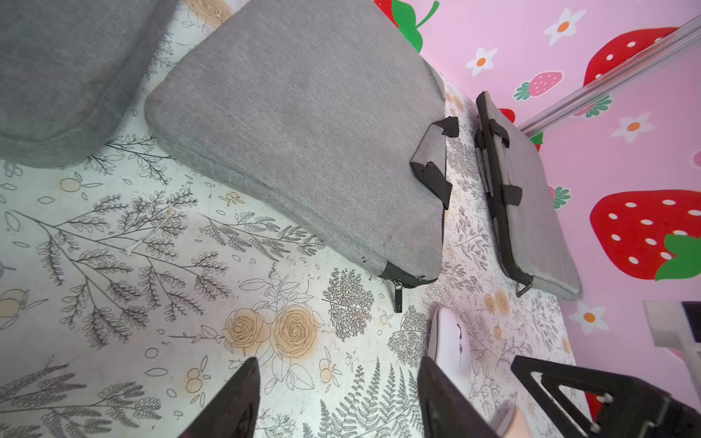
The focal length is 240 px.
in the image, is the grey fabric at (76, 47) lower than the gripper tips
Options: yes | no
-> no
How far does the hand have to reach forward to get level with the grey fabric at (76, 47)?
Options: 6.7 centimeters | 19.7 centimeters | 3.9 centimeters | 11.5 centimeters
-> 11.5 centimeters
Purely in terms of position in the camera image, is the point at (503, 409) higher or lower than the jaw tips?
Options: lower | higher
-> lower
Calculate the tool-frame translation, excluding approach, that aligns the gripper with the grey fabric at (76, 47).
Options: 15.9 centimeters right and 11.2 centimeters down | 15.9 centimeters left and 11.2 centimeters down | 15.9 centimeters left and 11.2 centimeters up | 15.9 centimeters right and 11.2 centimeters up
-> 15.9 centimeters left and 11.2 centimeters up
